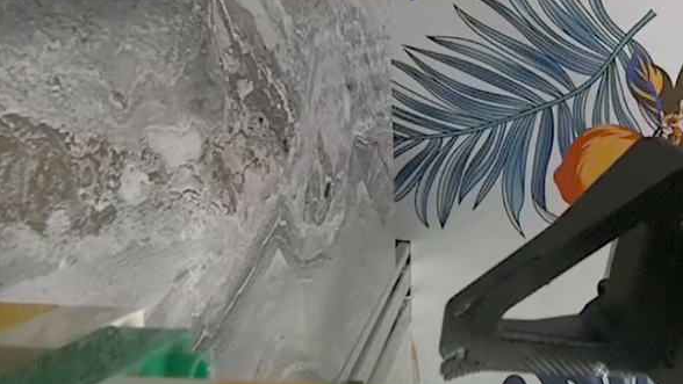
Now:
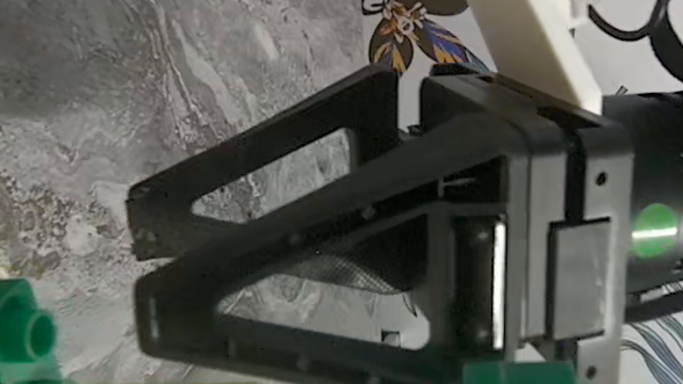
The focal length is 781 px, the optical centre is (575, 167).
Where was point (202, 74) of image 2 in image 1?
out of view
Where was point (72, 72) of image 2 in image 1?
[124, 12]
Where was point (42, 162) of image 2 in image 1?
[98, 113]
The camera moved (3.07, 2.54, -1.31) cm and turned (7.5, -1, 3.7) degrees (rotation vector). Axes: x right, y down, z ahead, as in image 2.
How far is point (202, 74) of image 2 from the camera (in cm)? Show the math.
In image 1: out of view, so can't triangulate
Depth ≈ 34.7 cm
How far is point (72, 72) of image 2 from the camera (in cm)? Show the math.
In image 1: (124, 12)
Lens distortion: small, but non-square pixels can throw off triangulation
Depth ≈ 25.5 cm
